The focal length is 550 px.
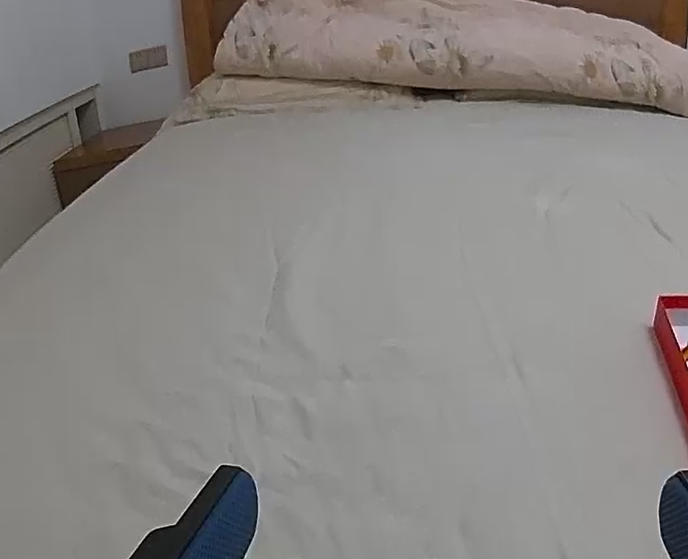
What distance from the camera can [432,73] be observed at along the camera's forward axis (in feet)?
4.620

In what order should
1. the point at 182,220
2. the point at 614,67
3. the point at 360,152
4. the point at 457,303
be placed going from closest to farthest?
1. the point at 457,303
2. the point at 182,220
3. the point at 360,152
4. the point at 614,67

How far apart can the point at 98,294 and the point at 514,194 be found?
0.655 metres

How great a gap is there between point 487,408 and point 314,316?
0.228 metres

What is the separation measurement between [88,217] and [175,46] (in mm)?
1172

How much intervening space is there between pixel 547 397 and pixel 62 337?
22.42 inches

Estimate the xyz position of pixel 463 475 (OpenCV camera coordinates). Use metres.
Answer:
(0.087, 0.149, 0.393)

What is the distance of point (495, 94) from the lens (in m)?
1.438

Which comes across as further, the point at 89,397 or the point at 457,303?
the point at 457,303

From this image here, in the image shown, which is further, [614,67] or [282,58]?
[282,58]

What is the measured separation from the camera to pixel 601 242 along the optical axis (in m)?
0.692

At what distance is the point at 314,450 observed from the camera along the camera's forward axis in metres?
0.436

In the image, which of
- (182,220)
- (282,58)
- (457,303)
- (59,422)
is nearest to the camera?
(59,422)

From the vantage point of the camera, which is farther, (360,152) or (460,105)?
(460,105)

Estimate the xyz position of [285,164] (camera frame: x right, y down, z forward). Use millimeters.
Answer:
(-122, -229, 1089)

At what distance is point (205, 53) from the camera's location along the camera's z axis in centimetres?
185.3

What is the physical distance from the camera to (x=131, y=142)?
178.8 cm

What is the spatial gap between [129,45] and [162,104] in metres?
0.280

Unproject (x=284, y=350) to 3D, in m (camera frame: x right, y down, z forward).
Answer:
(-0.062, 0.071, 0.560)

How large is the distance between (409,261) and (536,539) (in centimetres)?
41.6

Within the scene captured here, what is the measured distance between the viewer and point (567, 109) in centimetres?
137.6

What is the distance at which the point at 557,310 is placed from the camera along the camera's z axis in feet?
1.853

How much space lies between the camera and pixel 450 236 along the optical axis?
0.744m
